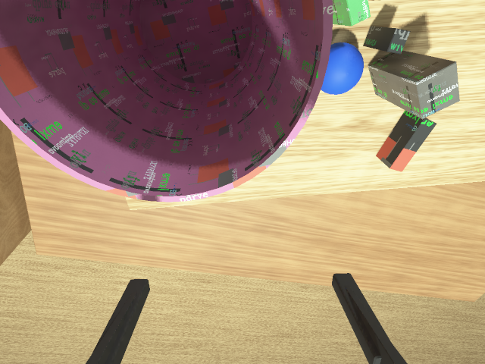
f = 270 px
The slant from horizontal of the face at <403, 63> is 90 degrees.
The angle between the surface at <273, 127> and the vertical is 0 degrees.
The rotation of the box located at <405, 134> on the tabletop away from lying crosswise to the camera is 72 degrees.
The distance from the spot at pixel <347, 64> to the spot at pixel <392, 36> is 2 in.
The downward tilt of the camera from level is 57 degrees.
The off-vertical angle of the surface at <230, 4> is 90 degrees.
